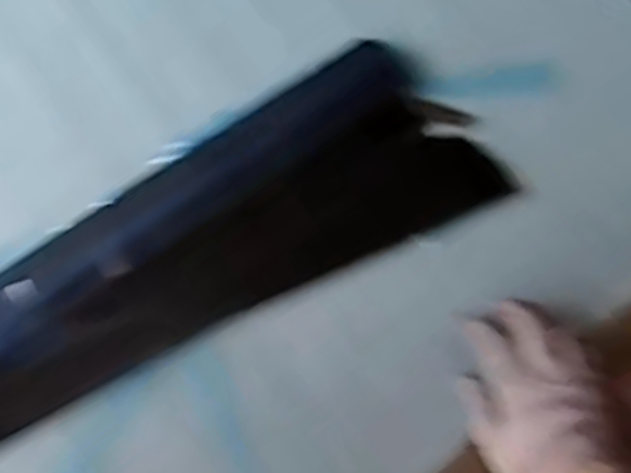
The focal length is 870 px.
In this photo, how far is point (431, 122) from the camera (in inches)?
28.71

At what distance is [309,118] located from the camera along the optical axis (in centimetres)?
68.1

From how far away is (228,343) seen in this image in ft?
2.11

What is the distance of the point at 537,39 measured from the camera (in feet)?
2.58

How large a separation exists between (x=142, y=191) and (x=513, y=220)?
29.1 cm

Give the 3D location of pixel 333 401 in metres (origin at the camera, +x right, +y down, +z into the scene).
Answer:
(0.009, 0.119, 0.644)

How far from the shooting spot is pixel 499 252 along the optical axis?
27.28 inches

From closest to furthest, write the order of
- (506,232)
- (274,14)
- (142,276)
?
(142,276), (506,232), (274,14)

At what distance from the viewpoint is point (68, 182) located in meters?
0.68

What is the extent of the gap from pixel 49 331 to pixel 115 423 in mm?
81

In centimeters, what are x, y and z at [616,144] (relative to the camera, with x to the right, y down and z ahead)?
(23.9, -7.6, 75.1)

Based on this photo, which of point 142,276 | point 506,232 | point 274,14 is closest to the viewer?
point 142,276

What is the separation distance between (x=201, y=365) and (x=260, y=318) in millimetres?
56

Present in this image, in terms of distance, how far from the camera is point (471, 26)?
0.79 m

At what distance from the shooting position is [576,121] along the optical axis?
751 mm

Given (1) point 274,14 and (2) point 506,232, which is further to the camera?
(1) point 274,14

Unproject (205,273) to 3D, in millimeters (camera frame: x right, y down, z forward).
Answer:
(-85, 28, 647)

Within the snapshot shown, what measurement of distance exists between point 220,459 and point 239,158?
0.729 ft

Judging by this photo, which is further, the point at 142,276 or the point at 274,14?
the point at 274,14

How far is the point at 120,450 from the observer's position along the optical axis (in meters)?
0.60

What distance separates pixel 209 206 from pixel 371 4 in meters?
0.27

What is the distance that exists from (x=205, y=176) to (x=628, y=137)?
353 mm
